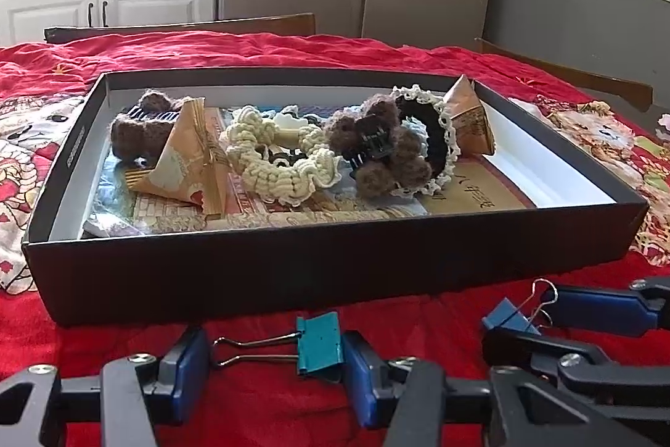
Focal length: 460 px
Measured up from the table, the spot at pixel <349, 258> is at 2.5 cm.
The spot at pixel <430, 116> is 4.0 cm above the table.
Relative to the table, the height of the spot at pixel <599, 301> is 3.0 cm.
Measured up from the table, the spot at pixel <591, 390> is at 3.9 cm.
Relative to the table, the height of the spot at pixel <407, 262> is 2.0 cm.
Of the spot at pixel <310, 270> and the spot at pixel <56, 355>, the spot at pixel <56, 355> is lower.
